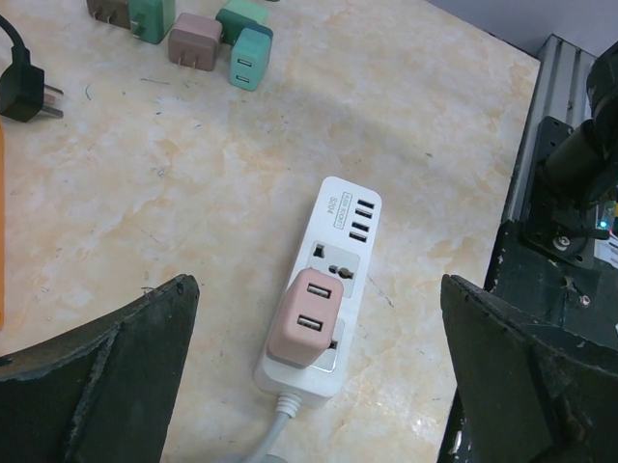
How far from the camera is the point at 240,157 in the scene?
347mm

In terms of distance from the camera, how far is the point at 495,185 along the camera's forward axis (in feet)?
1.324

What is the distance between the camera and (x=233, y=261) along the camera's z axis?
0.970 feet

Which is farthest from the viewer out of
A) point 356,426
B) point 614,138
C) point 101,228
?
point 614,138

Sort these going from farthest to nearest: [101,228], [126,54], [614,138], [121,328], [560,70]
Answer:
1. [560,70]
2. [126,54]
3. [614,138]
4. [101,228]
5. [121,328]

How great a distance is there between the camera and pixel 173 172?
0.323 m

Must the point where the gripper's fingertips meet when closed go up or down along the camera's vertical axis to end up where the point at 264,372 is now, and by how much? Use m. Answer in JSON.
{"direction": "down", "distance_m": 0.059}

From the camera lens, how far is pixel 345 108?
16.16 inches

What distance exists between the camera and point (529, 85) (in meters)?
0.519

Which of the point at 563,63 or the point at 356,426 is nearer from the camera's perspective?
the point at 356,426

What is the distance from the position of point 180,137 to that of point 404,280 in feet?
0.701

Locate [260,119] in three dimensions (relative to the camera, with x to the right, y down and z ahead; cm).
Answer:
(-4.3, -10.1, 37.4)

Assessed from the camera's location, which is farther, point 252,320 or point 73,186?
point 73,186

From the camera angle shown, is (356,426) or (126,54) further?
(126,54)

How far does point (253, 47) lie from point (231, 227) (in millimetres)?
166

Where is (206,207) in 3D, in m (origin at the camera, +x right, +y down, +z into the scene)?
(-0.077, -0.018, 0.313)

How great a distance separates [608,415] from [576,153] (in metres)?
0.374

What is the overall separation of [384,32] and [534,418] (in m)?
0.503

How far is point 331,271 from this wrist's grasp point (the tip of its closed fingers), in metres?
0.132

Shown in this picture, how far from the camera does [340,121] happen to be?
1.308ft

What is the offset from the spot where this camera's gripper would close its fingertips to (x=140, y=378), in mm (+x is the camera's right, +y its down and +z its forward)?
(-45, 17, -46)

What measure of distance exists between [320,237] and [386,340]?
0.087m

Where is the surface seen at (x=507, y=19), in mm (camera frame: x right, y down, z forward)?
(296, -316, 609)

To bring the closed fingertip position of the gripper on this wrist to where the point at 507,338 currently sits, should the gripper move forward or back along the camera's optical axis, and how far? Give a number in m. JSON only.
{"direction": "back", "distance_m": 0.053}

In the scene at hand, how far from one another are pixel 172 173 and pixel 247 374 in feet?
0.533

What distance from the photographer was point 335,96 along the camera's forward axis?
41.5cm

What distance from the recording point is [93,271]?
0.884ft
